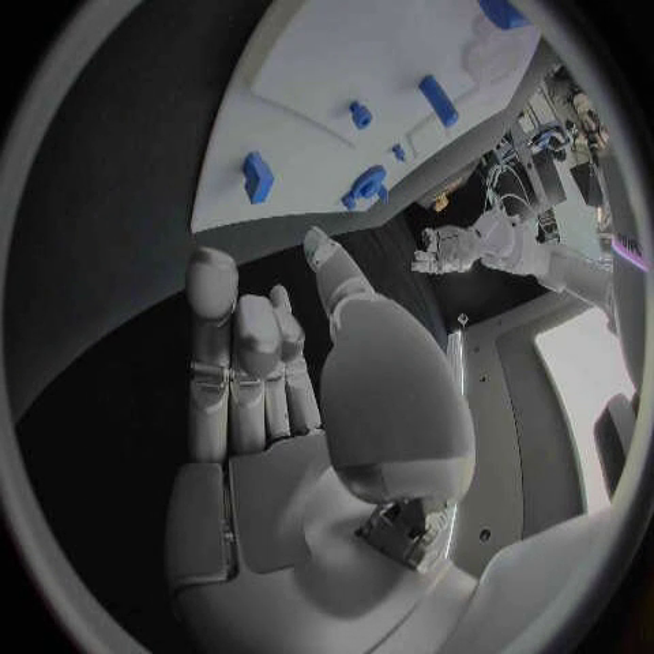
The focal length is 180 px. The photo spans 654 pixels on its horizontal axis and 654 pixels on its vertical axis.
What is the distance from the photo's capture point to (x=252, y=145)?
0.10 metres

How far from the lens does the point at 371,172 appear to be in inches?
8.76

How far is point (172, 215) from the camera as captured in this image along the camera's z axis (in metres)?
0.11

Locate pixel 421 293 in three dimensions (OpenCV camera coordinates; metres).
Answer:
(1.258, -0.339, 2.093)

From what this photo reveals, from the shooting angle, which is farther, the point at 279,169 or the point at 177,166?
the point at 279,169

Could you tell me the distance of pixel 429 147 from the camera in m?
0.22

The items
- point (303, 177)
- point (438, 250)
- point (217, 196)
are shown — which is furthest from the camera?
point (438, 250)

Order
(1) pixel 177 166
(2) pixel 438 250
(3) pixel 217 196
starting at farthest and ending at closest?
(2) pixel 438 250 > (3) pixel 217 196 > (1) pixel 177 166

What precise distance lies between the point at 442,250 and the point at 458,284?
2905 millimetres

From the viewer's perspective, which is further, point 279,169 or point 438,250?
point 438,250

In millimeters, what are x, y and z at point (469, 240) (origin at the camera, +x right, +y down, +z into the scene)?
(352, -166, 335)

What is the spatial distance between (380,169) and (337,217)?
149 millimetres

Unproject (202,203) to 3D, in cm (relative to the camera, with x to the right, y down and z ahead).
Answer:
(-9.6, -8.0, 11.7)

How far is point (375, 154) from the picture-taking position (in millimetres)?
191

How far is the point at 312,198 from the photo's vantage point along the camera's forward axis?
8.76 inches

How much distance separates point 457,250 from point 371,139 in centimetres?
32.4

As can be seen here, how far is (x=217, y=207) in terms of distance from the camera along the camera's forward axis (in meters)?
0.13

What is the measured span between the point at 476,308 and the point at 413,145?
10.832 feet

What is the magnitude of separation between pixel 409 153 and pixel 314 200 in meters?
0.16

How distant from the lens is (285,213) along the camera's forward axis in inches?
8.65

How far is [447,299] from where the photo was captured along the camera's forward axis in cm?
266.8

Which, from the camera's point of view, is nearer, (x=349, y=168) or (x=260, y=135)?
(x=260, y=135)

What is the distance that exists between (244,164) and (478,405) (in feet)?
8.44
